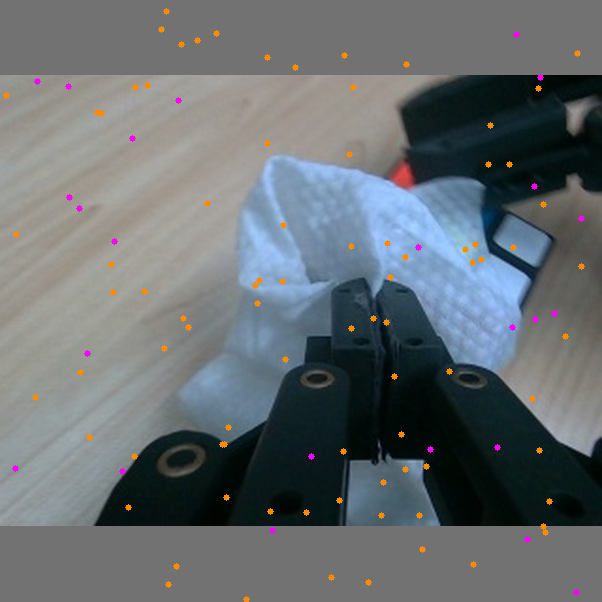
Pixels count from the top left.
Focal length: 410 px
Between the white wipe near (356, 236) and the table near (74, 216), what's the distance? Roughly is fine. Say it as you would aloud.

Fifteen centimetres

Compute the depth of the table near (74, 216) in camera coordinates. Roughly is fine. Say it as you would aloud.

Eighteen centimetres

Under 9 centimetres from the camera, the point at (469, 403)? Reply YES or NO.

YES

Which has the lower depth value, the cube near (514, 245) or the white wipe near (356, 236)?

The white wipe

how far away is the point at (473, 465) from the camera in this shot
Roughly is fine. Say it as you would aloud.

Five centimetres

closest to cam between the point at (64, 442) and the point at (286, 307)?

The point at (286, 307)

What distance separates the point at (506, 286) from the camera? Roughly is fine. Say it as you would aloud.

Eleven centimetres

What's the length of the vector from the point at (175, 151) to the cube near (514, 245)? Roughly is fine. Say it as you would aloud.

Sixteen centimetres

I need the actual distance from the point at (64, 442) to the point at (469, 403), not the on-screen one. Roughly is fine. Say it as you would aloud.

Fourteen centimetres

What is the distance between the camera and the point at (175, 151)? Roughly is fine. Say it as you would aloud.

Twenty centimetres

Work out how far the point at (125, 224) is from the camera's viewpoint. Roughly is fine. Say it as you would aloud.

Eighteen centimetres

